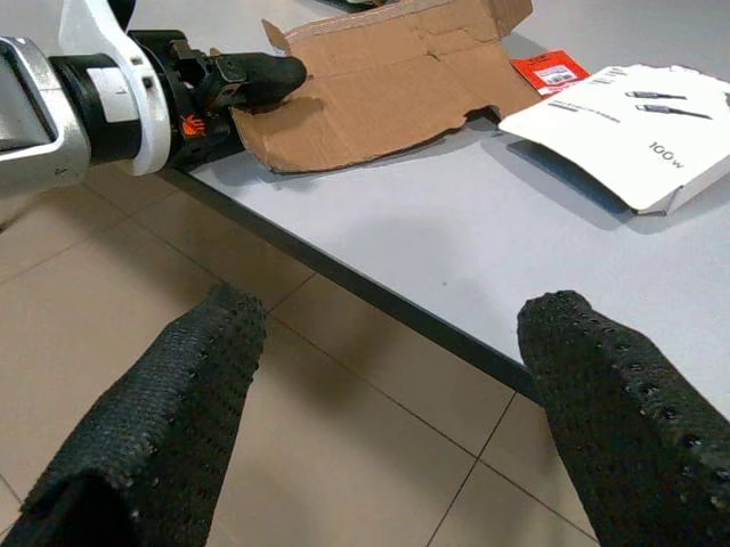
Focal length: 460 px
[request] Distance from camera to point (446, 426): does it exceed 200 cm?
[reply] No
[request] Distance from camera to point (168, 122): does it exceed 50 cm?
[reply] No
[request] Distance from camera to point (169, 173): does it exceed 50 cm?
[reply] No
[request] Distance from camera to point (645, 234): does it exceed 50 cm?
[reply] No
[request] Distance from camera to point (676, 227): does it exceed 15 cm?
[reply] Yes
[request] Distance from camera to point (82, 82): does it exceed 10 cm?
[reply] Yes
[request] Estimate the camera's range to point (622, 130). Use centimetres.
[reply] 25.3
